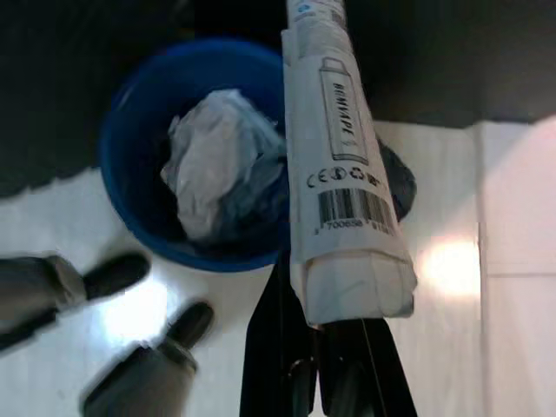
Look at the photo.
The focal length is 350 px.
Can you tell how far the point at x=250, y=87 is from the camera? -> 20.7 in.
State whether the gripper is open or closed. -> Closed on an object
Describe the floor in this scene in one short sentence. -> The floor is pale and shiny, with light reflecting off it.
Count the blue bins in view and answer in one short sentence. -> There is one blue bin.
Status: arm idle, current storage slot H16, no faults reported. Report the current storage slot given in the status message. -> Slot H16
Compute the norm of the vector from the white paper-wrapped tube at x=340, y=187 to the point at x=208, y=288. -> 25.8 in.
